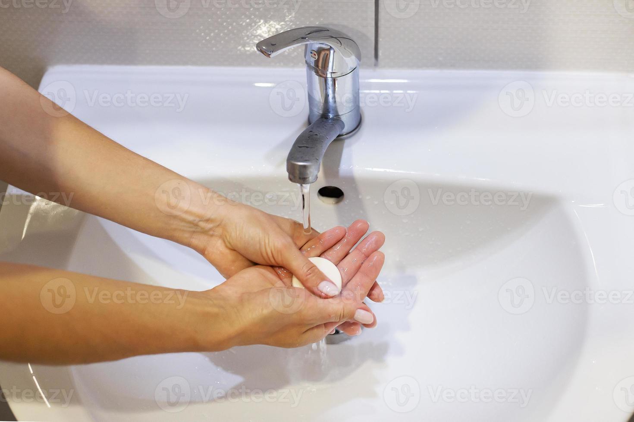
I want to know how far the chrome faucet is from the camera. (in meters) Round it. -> 0.91
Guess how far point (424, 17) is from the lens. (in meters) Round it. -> 0.96
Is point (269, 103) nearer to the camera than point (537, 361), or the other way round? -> point (537, 361)
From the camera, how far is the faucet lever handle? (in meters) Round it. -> 0.86
